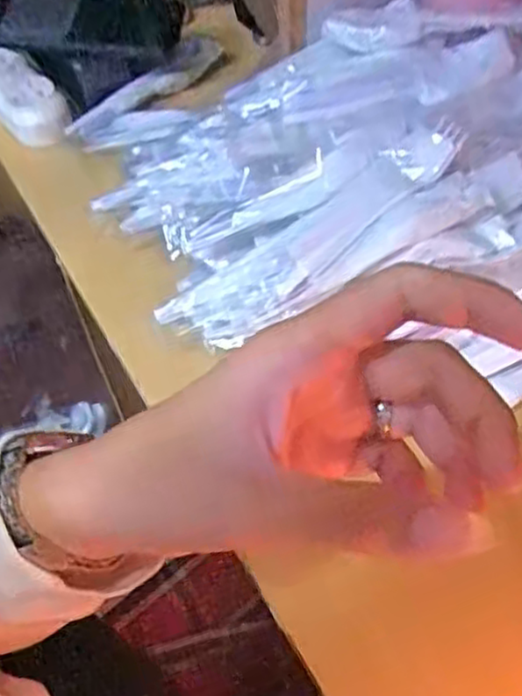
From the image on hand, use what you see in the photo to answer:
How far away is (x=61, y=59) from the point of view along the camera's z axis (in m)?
0.700

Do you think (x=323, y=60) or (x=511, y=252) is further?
(x=323, y=60)

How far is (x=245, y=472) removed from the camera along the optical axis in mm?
214

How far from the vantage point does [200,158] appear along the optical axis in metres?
0.572

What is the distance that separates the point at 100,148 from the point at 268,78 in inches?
6.72

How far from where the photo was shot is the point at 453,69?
53.3 cm

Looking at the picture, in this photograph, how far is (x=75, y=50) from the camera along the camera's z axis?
697 mm

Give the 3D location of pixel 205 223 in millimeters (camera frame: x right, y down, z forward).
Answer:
(-40, -82, 537)

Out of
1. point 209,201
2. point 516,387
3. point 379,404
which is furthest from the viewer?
point 209,201

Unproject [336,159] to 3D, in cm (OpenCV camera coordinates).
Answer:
(5.1, -11.8, 51.3)

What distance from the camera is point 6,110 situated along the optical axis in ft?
2.238

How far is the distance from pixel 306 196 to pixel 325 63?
0.109m

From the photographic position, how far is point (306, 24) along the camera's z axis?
594mm

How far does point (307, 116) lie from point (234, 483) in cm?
38.9

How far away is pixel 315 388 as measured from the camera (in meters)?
0.203

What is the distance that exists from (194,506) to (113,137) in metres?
0.516

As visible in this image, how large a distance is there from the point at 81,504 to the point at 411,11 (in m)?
0.467

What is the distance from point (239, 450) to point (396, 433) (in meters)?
0.059

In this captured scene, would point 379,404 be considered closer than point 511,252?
Yes

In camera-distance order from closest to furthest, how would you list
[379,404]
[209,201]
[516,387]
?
[379,404] → [516,387] → [209,201]

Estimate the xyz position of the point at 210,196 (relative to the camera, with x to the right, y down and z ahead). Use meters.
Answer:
(-0.036, -0.102, 0.550)

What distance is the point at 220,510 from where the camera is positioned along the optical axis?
0.727ft
